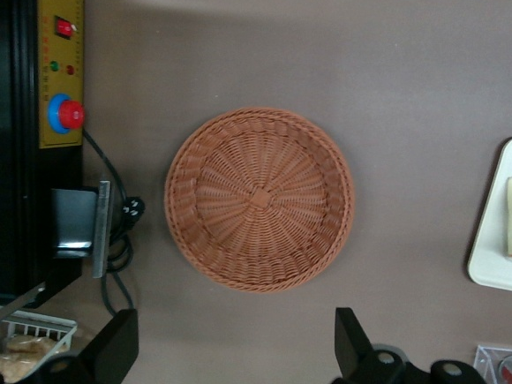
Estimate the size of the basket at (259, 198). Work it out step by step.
Real size ≈ 28.7 cm
Edge pixels: (165, 200), (353, 200)
Size in pixels = 353 - 165 = 188 px
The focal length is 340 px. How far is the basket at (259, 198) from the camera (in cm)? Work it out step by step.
Distance from the camera = focal length * real size / size in pixels = 340 * 28.7 / 188 = 51.9 cm
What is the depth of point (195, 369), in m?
0.624
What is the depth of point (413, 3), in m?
0.532
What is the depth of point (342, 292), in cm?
60.2
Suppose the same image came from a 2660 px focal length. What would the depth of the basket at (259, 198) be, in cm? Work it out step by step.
Distance from the camera = focal length * real size / size in pixels = 2660 * 28.7 / 188 = 406.1 cm
